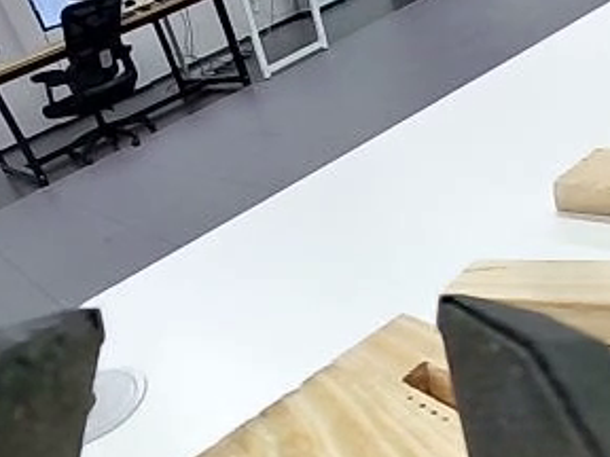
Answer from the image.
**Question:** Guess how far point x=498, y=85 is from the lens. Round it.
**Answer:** Its depth is about 61 centimetres.

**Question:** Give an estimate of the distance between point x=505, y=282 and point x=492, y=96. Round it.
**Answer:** Roughly 32 centimetres in a straight line.

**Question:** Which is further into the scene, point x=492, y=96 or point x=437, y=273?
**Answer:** Probably point x=492, y=96.

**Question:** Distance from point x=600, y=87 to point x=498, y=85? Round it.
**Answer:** The distance is about 9 centimetres.

